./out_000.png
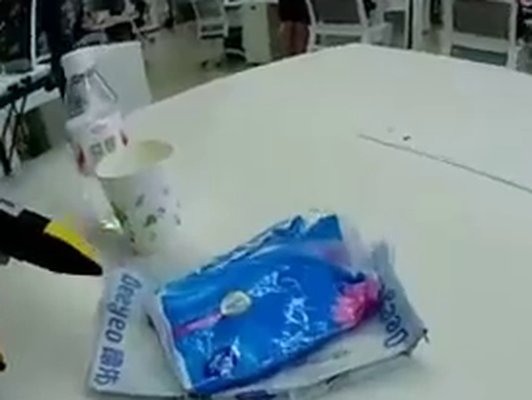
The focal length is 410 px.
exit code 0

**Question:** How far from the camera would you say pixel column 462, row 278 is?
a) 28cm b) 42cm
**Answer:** a)

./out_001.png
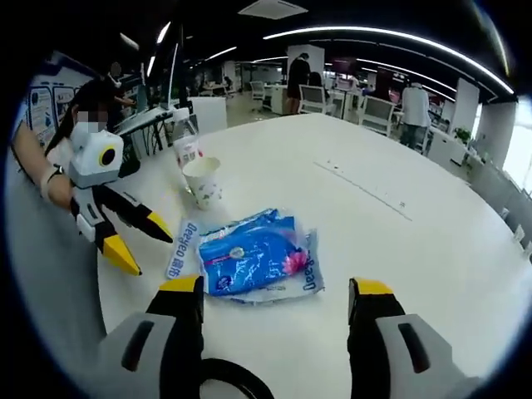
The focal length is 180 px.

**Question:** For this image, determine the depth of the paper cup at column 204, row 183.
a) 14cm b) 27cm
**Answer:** b)

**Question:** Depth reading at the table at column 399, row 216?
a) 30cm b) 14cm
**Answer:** a)

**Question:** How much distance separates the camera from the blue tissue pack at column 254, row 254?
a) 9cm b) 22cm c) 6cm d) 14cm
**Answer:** b)

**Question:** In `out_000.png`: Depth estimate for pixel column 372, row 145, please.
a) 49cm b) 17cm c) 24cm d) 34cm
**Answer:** a)

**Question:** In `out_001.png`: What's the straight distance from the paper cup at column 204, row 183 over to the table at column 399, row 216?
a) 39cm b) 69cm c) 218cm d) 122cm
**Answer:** a)

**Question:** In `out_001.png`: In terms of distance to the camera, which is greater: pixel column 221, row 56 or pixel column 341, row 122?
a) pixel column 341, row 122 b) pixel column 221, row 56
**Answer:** b)

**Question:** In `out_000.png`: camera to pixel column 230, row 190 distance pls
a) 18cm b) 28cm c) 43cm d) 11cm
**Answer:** c)

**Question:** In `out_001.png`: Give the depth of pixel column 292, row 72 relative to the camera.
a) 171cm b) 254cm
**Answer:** b)

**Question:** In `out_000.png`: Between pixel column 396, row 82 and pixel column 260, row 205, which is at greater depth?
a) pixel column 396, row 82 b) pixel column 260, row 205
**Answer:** a)

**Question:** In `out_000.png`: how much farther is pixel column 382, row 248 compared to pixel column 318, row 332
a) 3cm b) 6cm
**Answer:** b)

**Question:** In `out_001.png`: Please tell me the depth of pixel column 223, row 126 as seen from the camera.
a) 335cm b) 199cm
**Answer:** b)

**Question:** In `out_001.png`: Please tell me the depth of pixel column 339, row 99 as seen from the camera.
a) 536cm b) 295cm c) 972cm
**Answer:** b)

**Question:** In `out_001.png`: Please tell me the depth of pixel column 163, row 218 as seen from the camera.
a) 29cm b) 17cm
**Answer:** a)

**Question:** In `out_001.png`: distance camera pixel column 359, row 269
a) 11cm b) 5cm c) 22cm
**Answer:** c)

